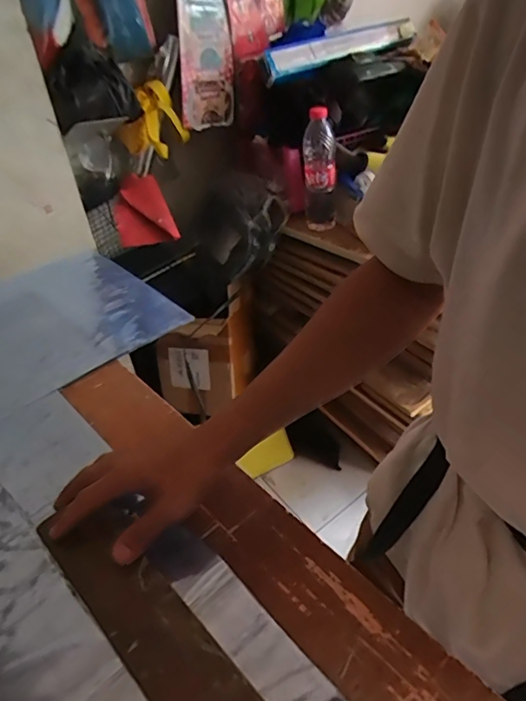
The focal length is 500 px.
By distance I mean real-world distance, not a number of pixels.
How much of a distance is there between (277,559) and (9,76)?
91.9cm

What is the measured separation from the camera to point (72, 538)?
1.355ft

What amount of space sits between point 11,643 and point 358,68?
1173 mm

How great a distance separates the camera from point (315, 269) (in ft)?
3.428

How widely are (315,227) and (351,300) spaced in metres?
0.672

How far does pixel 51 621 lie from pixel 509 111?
1.505 feet

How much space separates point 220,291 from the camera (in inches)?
44.57

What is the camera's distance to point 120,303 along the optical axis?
0.727m

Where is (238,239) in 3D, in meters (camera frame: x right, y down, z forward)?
(-0.056, -0.250, 1.130)

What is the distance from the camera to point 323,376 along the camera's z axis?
44.1cm

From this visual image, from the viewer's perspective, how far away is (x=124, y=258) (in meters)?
1.224

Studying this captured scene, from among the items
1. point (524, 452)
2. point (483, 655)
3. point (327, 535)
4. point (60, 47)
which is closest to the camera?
point (524, 452)

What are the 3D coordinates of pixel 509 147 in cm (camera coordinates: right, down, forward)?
(12.8, -10.6, 26.1)

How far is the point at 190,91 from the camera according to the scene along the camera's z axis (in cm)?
108.8

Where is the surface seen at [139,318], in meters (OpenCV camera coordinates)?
(-0.172, -0.044, 0.696)

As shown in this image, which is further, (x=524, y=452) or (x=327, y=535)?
(x=327, y=535)

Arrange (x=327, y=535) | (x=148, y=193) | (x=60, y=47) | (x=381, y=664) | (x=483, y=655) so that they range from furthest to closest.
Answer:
(x=327, y=535) → (x=148, y=193) → (x=60, y=47) → (x=483, y=655) → (x=381, y=664)

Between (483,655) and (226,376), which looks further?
(226,376)

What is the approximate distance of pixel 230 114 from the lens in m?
1.168

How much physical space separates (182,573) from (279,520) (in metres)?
0.096

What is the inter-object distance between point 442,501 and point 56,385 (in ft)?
1.446

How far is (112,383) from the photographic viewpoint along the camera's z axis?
60.0 cm

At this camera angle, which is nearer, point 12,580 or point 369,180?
point 12,580
